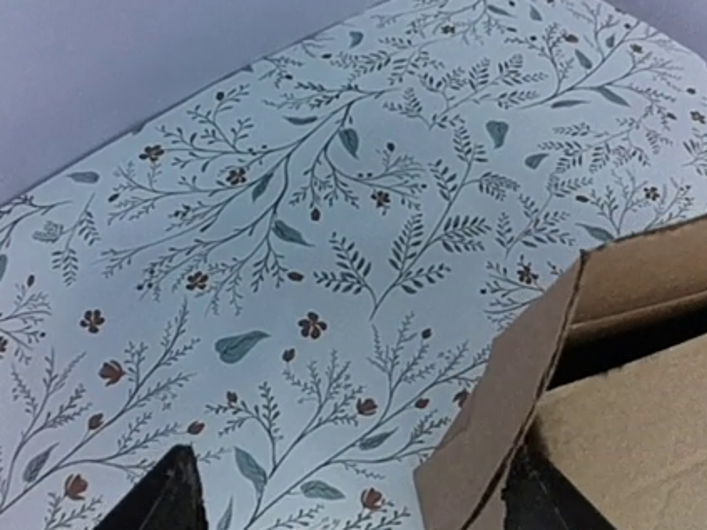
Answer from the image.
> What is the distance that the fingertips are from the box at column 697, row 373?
9.2 cm
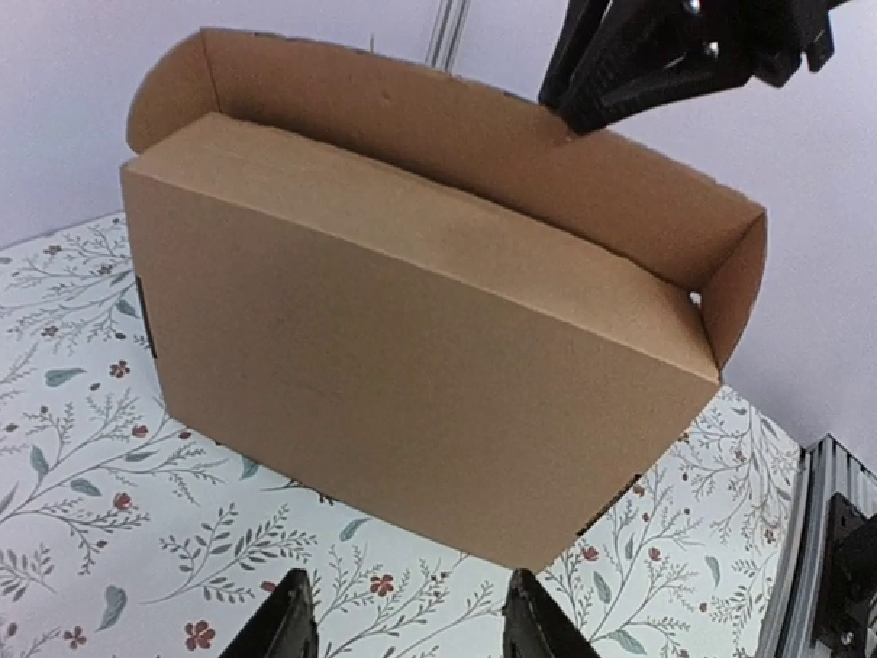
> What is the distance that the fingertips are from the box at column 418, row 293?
10.7 cm
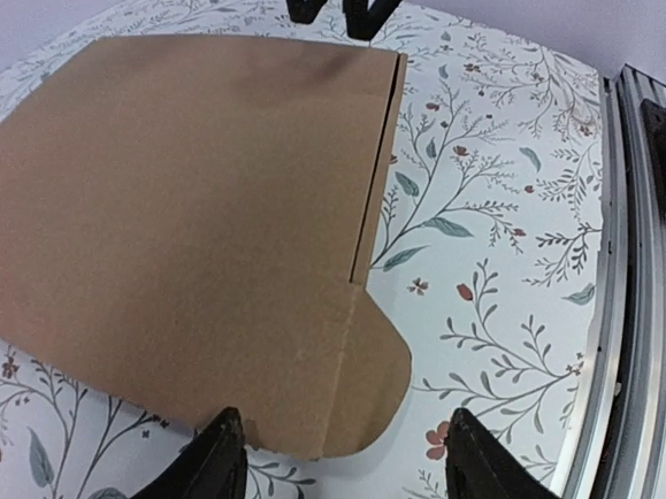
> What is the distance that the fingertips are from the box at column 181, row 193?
11.0 cm
